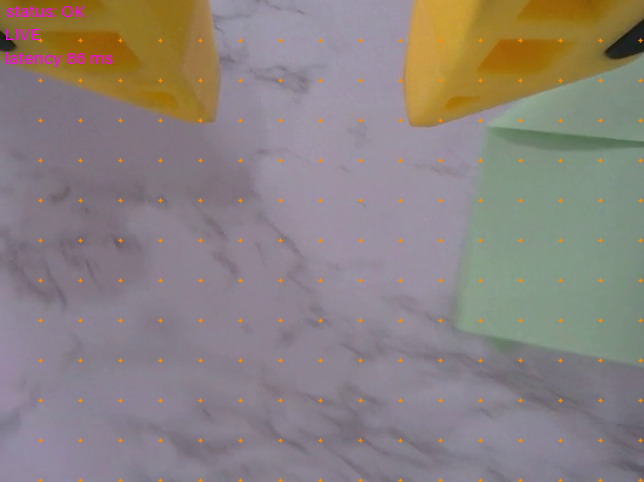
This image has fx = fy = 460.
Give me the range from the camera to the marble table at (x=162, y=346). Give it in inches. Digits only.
9.9
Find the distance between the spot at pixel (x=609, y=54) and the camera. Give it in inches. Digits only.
2.5
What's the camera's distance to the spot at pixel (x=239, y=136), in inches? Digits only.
9.4
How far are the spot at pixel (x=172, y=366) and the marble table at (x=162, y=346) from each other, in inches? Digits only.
0.5
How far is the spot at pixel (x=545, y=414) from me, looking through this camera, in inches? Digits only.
9.2
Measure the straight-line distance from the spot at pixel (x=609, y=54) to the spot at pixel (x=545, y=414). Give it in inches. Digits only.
8.6
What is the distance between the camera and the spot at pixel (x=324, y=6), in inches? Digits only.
9.0
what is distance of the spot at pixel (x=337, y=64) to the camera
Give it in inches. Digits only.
9.1
